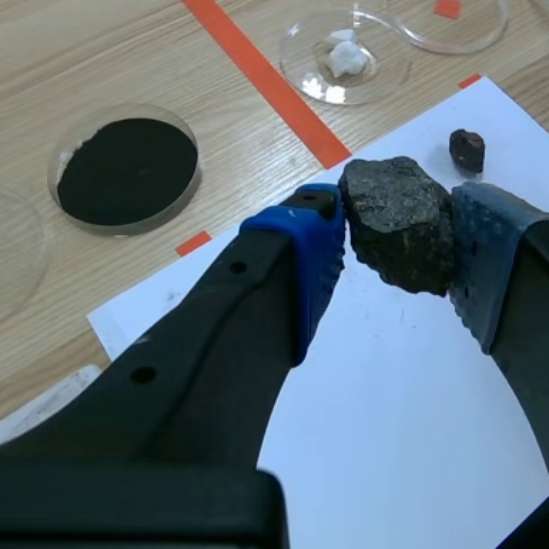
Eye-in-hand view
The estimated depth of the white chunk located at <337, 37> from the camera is 38.0 cm.
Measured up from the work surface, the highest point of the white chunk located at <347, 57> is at 1.5 cm.
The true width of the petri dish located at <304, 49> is 9.0 cm.
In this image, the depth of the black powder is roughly 32.9 cm.
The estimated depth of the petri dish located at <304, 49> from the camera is 38.9 cm.
